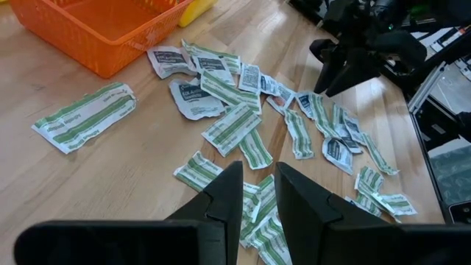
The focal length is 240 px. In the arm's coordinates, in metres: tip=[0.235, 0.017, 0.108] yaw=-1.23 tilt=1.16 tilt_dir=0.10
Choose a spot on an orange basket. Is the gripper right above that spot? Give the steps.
Orange basket: pixel (66, 24)
Where the gripper would land: (181, 245)
Error right in the image ~ -0.133 m
Error up in the image ~ 0.127 m
Image right, in the arm's axes = (cos(yaw), sin(yaw)) = (cos(-1.23), sin(-1.23)) = (0.334, -0.942)
Image up, in the arm's axes = (-sin(yaw), cos(yaw)) = (0.942, 0.334)
Move = error right * image right + error up * image up = -0.133 * (0.334, -0.942) + 0.127 * (0.942, 0.334) = (0.075, 0.168) m
New position = tip + move = (0.235, 0.017) + (0.075, 0.168) = (0.310, 0.185) m
Length of the move = sqrt(0.075**2 + 0.168**2) = 0.184 m
Lined up (within 0.02 m)? 0.184 >= 0.02, so no
